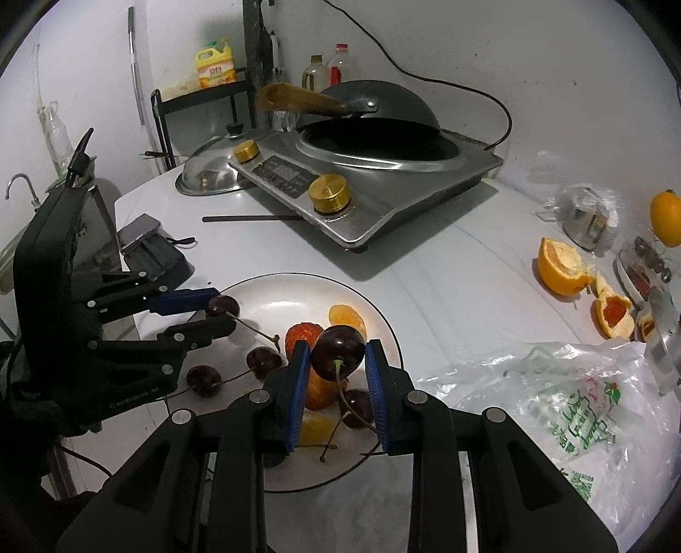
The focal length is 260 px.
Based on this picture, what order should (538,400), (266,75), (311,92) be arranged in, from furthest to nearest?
(266,75)
(311,92)
(538,400)

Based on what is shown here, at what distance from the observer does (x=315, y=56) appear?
1.846ft

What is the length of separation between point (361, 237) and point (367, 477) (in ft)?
0.641

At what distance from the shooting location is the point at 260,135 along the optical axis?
0.508m

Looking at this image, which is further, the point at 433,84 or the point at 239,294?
the point at 433,84

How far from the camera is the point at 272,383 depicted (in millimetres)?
88

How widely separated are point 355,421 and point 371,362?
0.256 ft

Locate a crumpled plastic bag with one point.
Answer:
[549,396]

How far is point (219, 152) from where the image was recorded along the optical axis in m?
0.481

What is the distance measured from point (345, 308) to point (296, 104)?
19.7cm

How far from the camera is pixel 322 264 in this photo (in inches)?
11.79

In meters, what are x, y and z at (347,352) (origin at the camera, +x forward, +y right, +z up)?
(0.115, 0.005, -0.033)

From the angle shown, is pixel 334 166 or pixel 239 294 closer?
pixel 239 294

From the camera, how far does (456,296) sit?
0.263m

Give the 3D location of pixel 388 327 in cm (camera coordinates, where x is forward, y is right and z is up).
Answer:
(19.8, 4.0, -3.8)

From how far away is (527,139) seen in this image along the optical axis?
15.35 inches

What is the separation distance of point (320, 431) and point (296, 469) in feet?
0.113

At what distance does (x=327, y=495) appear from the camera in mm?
135
